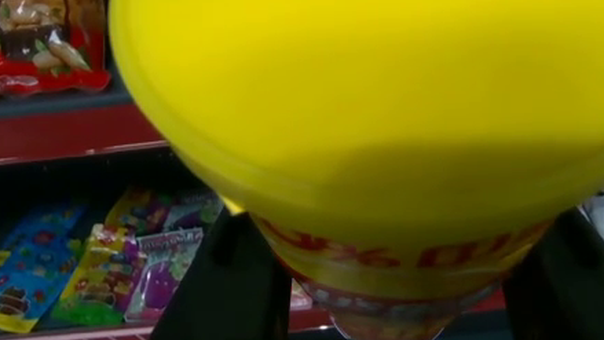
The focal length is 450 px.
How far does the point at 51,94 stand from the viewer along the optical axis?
423mm

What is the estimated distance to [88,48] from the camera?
42.2 cm

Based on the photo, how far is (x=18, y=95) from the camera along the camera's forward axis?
43.3cm

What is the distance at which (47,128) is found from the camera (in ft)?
1.354

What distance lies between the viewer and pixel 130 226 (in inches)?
32.68

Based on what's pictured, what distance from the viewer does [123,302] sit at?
0.739 m

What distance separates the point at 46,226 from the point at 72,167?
13.2cm

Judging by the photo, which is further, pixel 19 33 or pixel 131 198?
pixel 131 198

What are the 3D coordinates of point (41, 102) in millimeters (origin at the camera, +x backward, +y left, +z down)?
(-416, 224, -59)

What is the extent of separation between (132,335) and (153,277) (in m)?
0.285

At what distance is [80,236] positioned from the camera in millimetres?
853

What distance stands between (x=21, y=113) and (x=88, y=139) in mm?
65

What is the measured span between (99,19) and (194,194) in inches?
18.05

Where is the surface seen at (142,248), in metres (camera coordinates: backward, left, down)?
(-0.780, 0.257, 0.128)

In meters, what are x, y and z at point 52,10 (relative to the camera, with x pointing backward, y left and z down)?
(-0.416, 0.217, -0.141)

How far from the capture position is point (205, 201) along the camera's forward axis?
84.6 centimetres

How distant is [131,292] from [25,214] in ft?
1.021

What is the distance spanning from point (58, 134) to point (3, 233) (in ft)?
2.011

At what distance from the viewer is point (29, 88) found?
42.9 centimetres
